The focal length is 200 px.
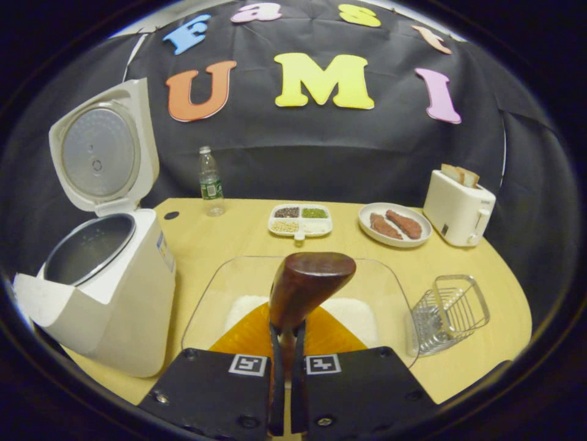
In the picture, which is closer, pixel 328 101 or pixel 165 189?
pixel 328 101

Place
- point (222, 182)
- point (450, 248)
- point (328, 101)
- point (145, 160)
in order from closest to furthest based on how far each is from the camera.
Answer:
point (145, 160) → point (450, 248) → point (328, 101) → point (222, 182)

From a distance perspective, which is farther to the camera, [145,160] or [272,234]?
[272,234]

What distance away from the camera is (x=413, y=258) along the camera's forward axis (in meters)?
0.360

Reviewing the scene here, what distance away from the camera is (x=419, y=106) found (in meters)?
0.496

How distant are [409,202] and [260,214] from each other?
57.7 cm

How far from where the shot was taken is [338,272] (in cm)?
7.4

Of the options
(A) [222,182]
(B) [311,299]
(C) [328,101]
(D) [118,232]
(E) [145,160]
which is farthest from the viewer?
(A) [222,182]

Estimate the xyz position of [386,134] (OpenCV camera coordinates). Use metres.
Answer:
(0.332, -0.346, 0.575)

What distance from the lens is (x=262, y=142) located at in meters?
0.635

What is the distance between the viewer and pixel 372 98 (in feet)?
1.716

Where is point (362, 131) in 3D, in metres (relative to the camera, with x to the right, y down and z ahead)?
(0.243, -0.351, 0.584)

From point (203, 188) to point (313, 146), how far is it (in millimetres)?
394

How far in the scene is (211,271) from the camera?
0.345m

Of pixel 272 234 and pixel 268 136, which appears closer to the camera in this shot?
pixel 272 234

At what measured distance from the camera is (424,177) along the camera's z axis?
0.627 m

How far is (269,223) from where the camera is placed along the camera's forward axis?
492 mm

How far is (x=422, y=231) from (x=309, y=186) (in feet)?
1.383

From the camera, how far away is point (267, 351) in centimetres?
7.7

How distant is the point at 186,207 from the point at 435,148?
0.981 m

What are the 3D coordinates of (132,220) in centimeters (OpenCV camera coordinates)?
(-24.0, -0.2, 22.0)

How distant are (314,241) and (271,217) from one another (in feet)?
0.508

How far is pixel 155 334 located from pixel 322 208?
1.719ft
